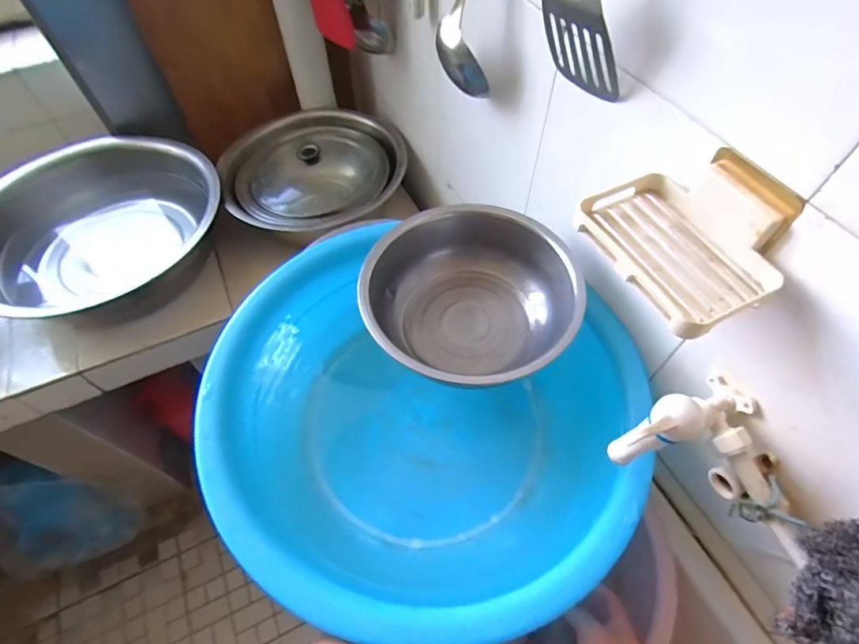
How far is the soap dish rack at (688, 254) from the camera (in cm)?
31.3
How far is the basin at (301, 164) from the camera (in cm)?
86.1
